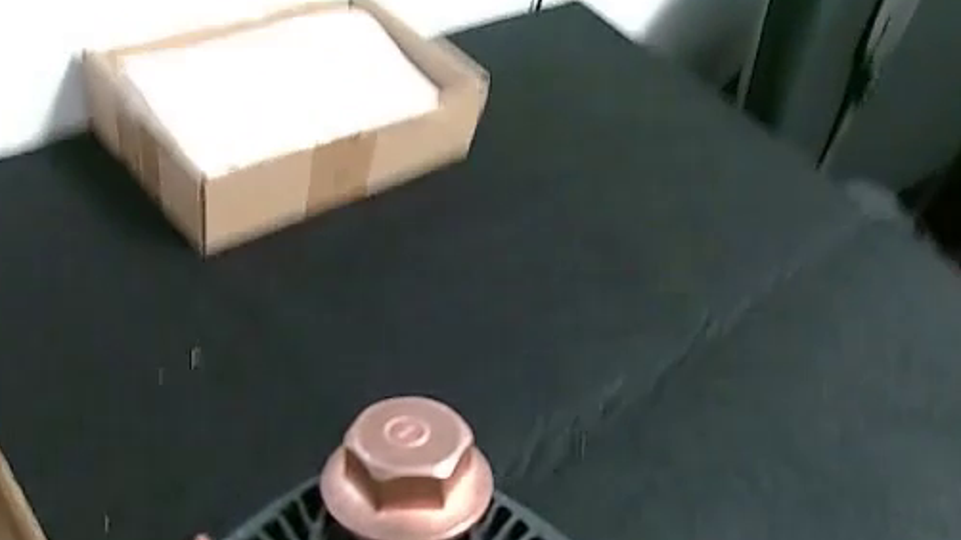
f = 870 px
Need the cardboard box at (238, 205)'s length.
roughly 21.5 centimetres
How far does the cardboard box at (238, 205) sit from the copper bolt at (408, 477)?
roughly 36.7 centimetres
